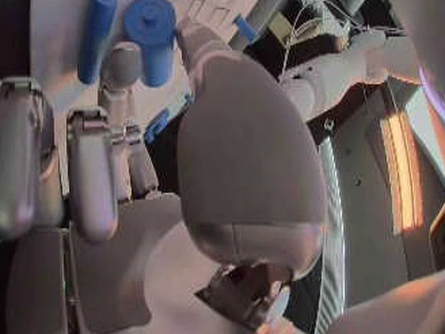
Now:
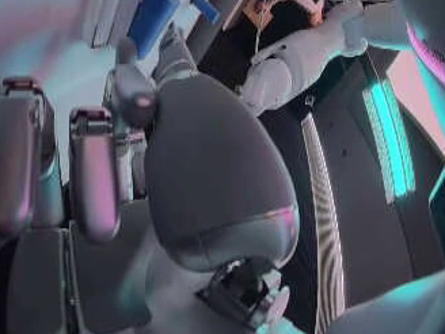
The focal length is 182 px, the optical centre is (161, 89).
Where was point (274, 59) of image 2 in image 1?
[300, 79]
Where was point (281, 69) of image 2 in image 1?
[305, 90]
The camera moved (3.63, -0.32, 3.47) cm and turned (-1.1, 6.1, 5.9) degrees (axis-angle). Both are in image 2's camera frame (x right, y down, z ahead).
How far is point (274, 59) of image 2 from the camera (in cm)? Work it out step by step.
In image 1: (300, 79)
Lens distortion: too large to triangulate
Depth ≈ 34.7 cm
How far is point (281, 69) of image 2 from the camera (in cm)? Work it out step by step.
In image 1: (305, 90)
Lens distortion: too large to triangulate
Depth ≈ 32.8 cm
